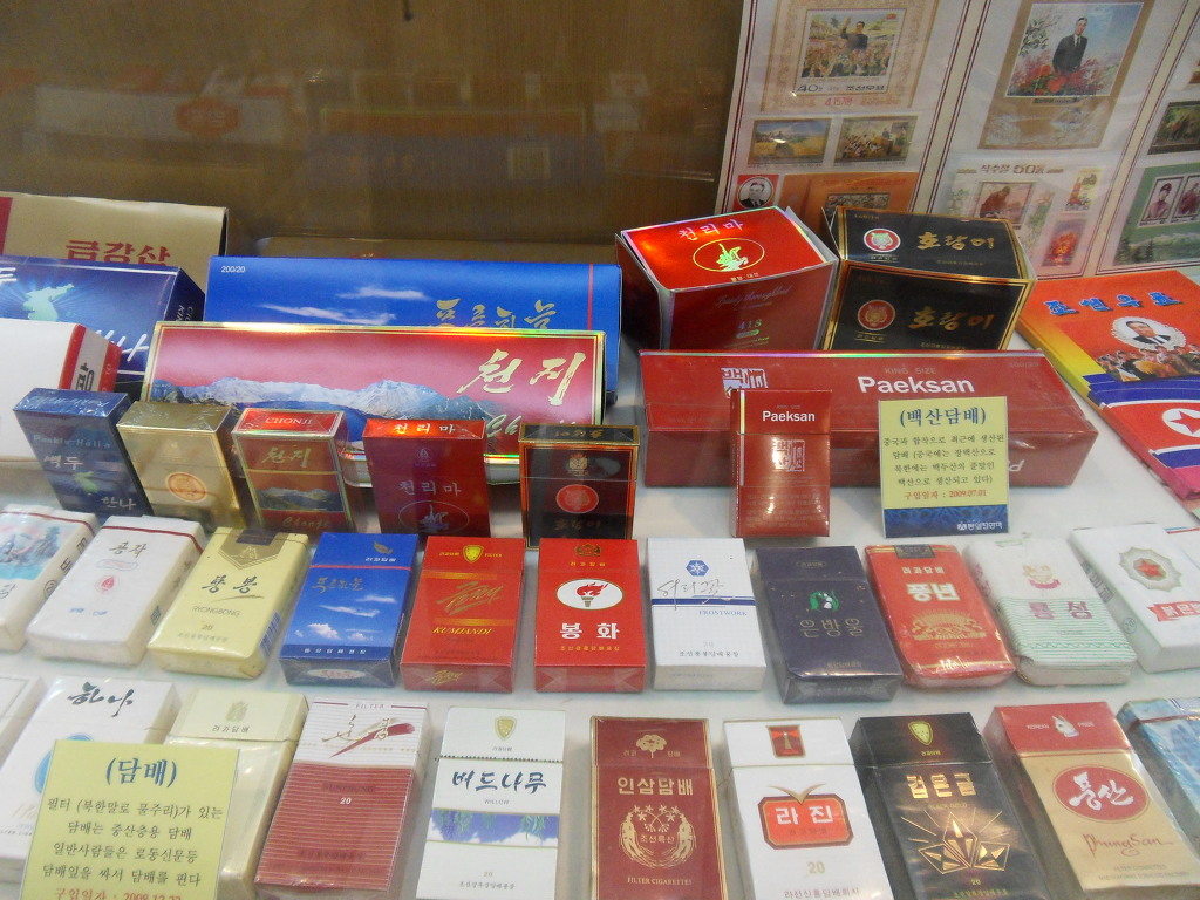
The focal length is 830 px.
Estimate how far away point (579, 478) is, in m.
0.470
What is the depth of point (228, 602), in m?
0.448
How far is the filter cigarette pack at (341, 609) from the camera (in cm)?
45.1
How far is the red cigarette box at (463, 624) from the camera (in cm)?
45.1
